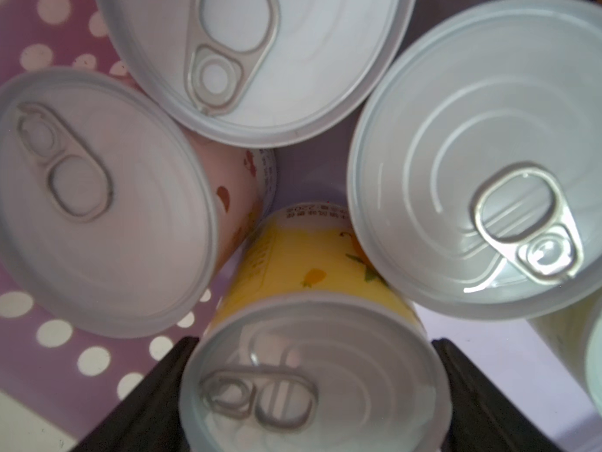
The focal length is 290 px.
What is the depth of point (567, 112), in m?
0.068
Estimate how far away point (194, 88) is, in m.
0.076
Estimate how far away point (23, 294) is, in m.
0.091
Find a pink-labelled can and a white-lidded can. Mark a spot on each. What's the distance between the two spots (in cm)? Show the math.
Pink-labelled can: at (119, 206), depth ≈ 8.7 cm
White-lidded can: at (258, 28), depth ≈ 7.0 cm
Offset across the image ≈ 6.1 cm
Depth offset = 8.7 - 7.0 = 1.7 cm
Distance = sqrt(offset across the image^2 + depth offset^2) = sqrt(6.1^2 + 1.7^2) = 6.3 cm
